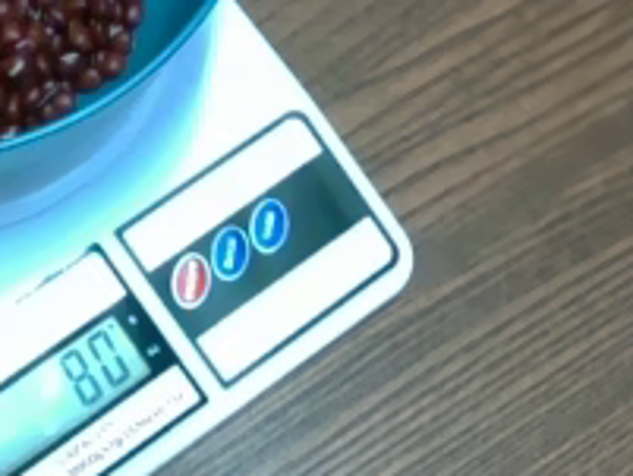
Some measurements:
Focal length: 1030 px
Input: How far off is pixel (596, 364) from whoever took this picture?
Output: 33.8 cm
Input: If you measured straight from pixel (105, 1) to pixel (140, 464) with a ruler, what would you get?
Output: 13.0 cm
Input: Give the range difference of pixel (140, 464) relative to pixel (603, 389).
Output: -5.3 cm
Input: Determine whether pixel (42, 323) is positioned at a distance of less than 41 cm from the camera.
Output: Yes
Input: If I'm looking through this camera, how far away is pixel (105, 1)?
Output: 28.3 cm
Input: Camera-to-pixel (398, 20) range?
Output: 35.7 cm
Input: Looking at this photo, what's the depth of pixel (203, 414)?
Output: 29.1 cm
